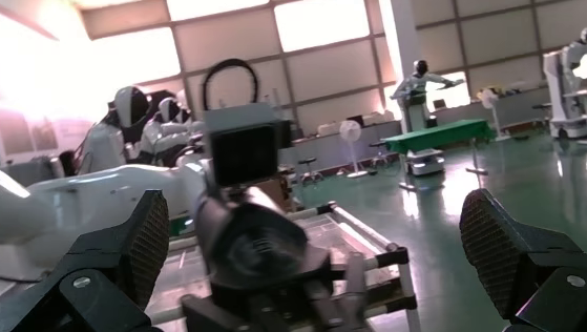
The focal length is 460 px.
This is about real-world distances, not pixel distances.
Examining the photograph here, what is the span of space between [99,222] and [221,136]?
1.058 ft

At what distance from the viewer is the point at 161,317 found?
98.7cm

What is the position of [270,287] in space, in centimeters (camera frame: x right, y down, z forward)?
(-1.4, 7.1, 26.6)

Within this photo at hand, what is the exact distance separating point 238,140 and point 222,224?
0.064m

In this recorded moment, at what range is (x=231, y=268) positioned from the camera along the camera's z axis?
0.285m

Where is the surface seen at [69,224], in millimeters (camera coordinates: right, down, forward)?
(-266, 69, 535)

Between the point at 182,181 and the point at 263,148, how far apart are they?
0.251 metres

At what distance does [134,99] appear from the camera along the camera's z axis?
2.253m

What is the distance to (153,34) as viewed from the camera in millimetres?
7092

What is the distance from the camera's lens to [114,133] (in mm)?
2186

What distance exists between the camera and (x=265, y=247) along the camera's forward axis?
29.6 cm

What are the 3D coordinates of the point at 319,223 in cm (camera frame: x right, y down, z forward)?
(8.8, 19.5, 155.6)

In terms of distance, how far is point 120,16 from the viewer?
7.014 metres

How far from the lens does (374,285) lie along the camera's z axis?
107.1 cm

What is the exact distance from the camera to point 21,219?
48.9 centimetres
